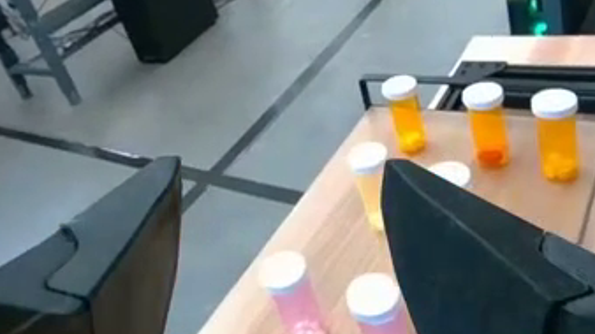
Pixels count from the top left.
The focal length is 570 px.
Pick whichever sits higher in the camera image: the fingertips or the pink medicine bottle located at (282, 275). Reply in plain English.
The fingertips are higher in the camera image.
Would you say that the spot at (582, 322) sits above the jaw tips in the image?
No.
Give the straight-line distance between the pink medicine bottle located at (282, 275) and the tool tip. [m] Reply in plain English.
From the end effector fingertips to the pink medicine bottle located at (282, 275) it is 0.223 meters.
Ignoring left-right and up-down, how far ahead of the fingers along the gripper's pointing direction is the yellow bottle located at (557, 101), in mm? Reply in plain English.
Only counting the approach direction, the yellow bottle located at (557, 101) is forward of the fingertip plane by 247 millimeters.
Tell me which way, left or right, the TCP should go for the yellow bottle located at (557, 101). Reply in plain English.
Aligning the TCP with the yellow bottle located at (557, 101) requires a shift to the right.
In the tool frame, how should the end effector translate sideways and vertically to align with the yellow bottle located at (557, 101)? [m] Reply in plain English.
The sideways and vertical offset from the gripper's axis to the yellow bottle located at (557, 101) is 0.194 meters right and 0.079 meters down.
